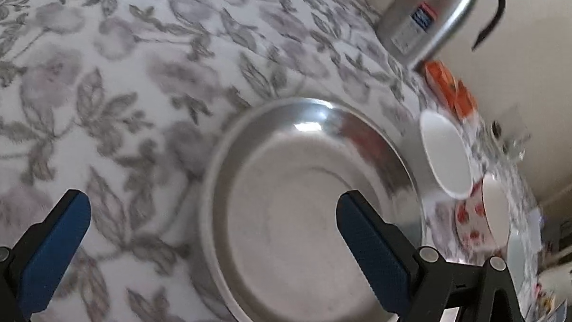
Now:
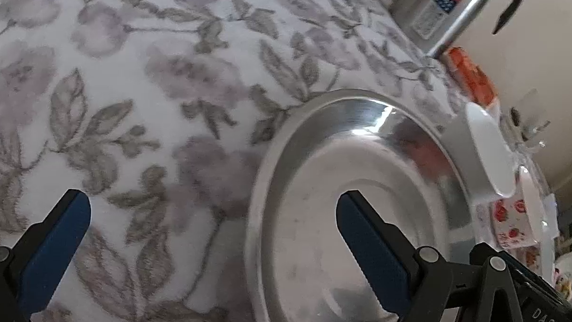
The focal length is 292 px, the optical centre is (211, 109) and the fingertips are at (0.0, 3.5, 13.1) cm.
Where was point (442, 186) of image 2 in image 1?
[391, 182]
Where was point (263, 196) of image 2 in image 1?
[213, 177]
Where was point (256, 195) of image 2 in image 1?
[208, 175]
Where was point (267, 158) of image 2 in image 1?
[219, 146]
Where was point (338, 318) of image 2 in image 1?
[278, 271]
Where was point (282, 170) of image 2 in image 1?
[235, 155]
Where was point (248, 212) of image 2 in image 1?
[202, 186]
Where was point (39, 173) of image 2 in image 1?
[66, 139]
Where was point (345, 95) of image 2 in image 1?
[300, 99]
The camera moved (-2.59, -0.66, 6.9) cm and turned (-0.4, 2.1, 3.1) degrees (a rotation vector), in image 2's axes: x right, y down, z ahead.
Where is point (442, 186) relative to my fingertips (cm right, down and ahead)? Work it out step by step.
Same point in image 1: (391, 182)
Lens distortion: too large to triangulate
Estimated depth: about 19.9 cm
Right of the camera: about 21.3 cm
Down from the camera: about 7.1 cm
Offset = (right, down, depth) - fingertips = (21.3, 7.1, 19.9) - (0.0, 3.5, 13.1) = (21.3, 3.6, 6.8) cm
Between the fingers? no
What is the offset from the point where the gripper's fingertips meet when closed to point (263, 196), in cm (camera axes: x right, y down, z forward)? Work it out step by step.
Same point in image 1: (213, 177)
Lens distortion: small
Corrected for the turn = (213, 177) rotated by (0.4, -2.1, -3.1) degrees = (206, 175)
Parallax in x = 206 - 263 = -57 px
Pixels from centre = 206 - 211 = -5 px
Depth = (focal length * move right - pixels from centre * move ahead) / parallax = (292 * (-2.59) - (-5) * 6.9) / (-57) = (-756.28 - (-34.5)) / (-57) = -721.78 / (-57) = 12.7 cm
Right of the camera: about 2.3 cm
Down from the camera: about 4.0 cm
Offset = (right, down, depth) - fingertips = (2.3, 4.0, 12.7) - (0.0, 3.5, 13.1) = (2.3, 0.5, -0.4) cm
Between the fingers? maybe
